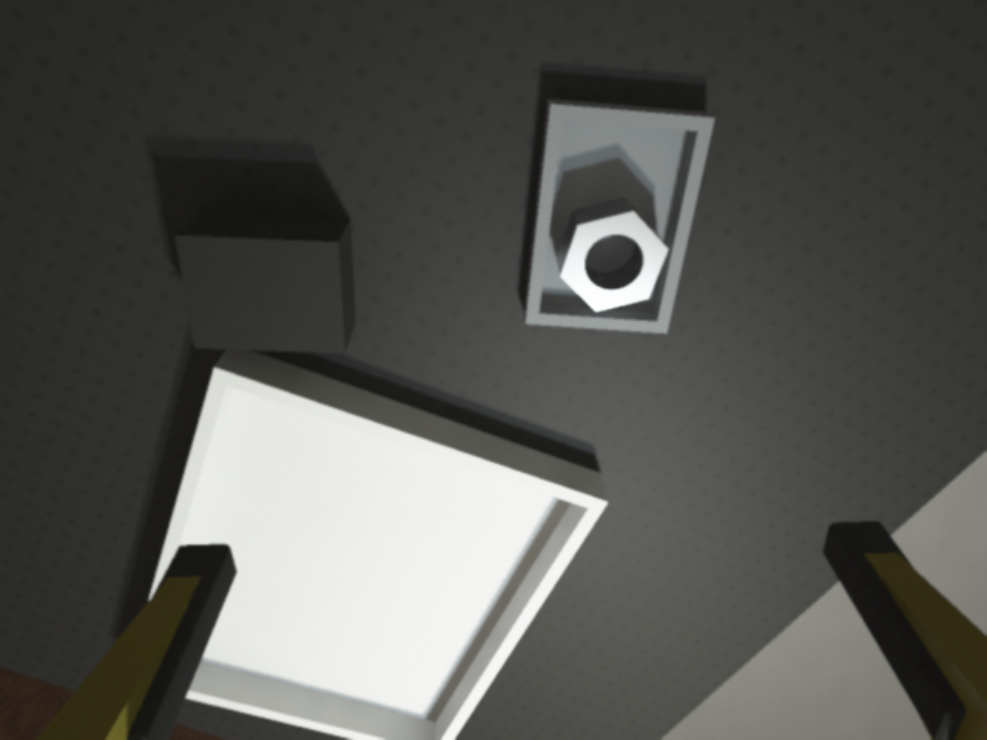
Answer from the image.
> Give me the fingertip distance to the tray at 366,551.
11.0in
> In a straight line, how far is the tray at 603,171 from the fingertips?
7.9in
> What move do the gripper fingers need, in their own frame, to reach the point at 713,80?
right: 3.2in, up: 2.3in and forward: 7.8in
